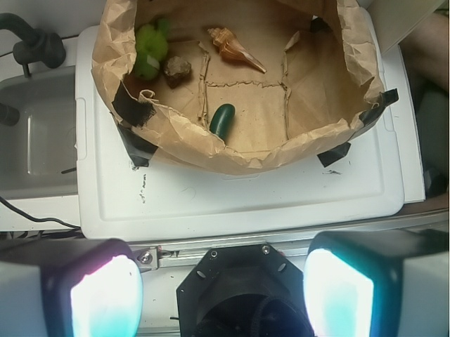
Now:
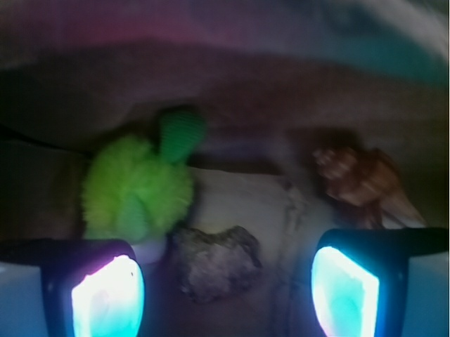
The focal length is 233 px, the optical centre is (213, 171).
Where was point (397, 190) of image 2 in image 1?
[233, 37]
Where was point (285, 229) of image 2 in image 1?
[202, 62]
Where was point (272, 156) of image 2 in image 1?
[196, 37]
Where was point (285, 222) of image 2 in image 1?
[201, 59]
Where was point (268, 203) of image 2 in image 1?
[195, 54]
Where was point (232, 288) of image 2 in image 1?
[181, 70]
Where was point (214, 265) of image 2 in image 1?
[174, 62]
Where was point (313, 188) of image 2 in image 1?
[211, 47]
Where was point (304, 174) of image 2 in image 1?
[208, 42]
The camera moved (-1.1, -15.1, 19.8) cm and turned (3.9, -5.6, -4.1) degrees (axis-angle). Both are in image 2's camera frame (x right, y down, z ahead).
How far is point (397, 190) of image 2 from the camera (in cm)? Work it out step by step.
In image 1: (233, 37)
Lens distortion: too large to triangulate
Estimated depth: about 8.8 cm
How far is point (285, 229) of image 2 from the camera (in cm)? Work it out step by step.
In image 1: (202, 62)
Lens distortion: small
Without the rotation = (202, 62) rotated by (-3.9, 5.6, 4.1) degrees = (232, 81)
Disparity in y = 81 - 229 = -148 px
Pixels from centre = 81 - 171 = -90 px
Depth = (focal length * move down - pixels from centre * move ahead) / disparity = (233 * (-15.1) - (-90) * 19.8) / (-148) = (-3518.3 - (-1782)) / (-148) = -1736.3 / (-148) = 11.7 cm
